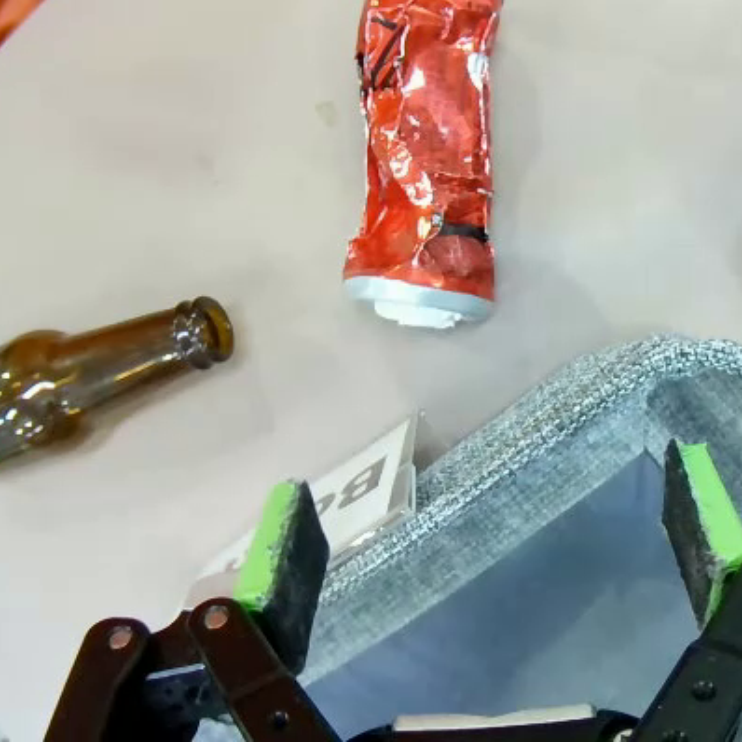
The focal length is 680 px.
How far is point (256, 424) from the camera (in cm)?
26.3
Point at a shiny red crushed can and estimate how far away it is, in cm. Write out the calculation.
Location: (425, 148)
Edge pixels: (367, 142), (488, 145)
Size in pixels = √((488 - 367)² + (145 - 142)²) = 121 px
Real size ≈ 4.1 cm
Depth = focal length × real size / size in pixels = 680 × 4.1 / 121 = 23.0 cm
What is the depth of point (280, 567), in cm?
11.1
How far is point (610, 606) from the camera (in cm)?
23.2
